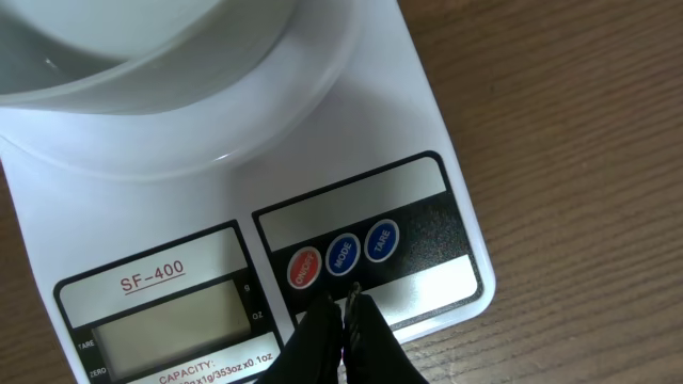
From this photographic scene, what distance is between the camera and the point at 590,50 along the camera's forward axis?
0.465 ft

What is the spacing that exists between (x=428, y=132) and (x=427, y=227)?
0.033 m

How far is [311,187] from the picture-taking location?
11.9 cm

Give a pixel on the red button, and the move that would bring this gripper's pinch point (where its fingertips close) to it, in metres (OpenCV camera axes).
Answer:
(304, 268), offset (-0.013, -0.007, 0.025)

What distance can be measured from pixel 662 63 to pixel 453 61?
0.281 ft

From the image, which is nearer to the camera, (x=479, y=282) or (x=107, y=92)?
(x=107, y=92)

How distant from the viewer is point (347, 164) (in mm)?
119

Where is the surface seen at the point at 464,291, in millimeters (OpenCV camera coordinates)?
(42, 35, 122)

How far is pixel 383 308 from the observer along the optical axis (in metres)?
0.122

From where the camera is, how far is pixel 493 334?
135mm

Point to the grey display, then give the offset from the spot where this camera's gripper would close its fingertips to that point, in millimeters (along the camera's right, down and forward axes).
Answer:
[171, 326], offset (-59, 13, 25)

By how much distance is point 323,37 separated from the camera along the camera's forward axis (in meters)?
0.111

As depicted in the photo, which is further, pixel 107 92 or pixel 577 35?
pixel 577 35

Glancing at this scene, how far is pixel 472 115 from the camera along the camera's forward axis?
5.53 inches

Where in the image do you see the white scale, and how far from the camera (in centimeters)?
(427, 160), 12.0 centimeters

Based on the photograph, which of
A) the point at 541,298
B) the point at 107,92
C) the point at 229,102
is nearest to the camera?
the point at 107,92

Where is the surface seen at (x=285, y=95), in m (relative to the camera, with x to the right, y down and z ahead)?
(-0.019, -0.032, 0.115)

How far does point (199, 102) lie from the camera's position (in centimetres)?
10.9

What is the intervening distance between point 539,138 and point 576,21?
0.052 meters

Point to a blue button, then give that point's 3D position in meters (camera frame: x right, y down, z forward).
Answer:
[344, 254], at (0.000, 0.022, 0.120)
